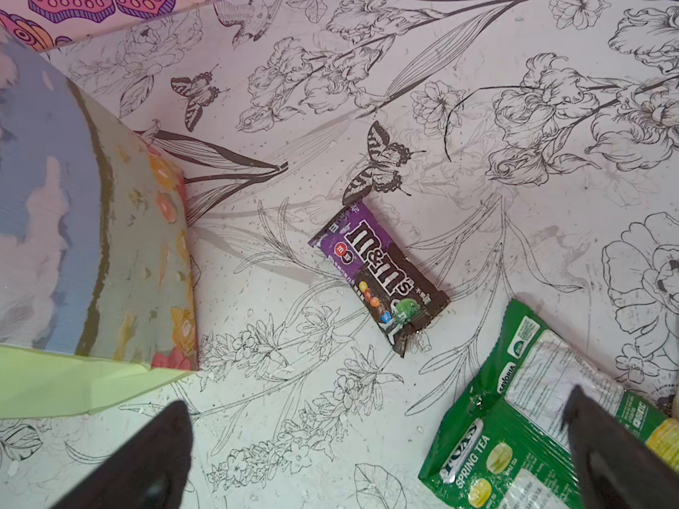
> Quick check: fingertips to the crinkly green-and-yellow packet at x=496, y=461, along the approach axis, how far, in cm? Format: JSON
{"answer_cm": 8.4}
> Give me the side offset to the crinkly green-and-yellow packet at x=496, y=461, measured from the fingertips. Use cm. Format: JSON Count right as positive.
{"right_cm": 7.3}
